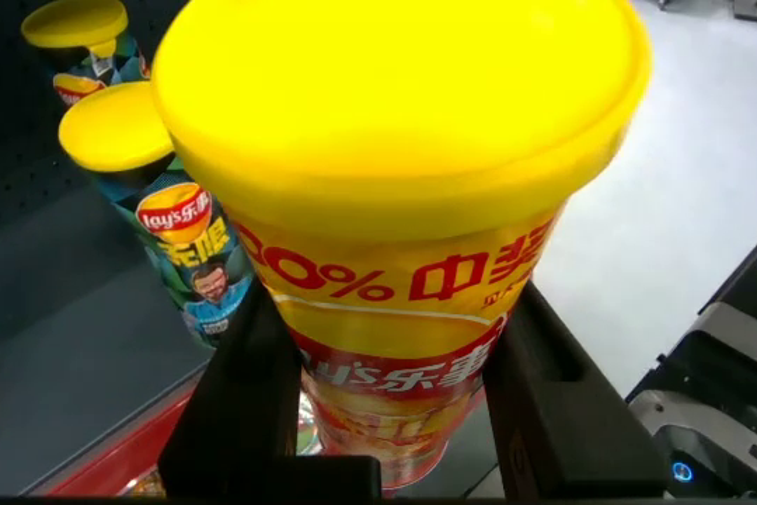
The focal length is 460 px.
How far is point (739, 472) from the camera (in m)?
0.41
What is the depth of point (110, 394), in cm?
36.3
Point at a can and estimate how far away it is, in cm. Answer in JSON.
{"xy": [114, 135], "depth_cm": 23.3}
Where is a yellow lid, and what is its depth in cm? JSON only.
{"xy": [374, 118], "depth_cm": 5.0}
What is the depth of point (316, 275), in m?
0.06
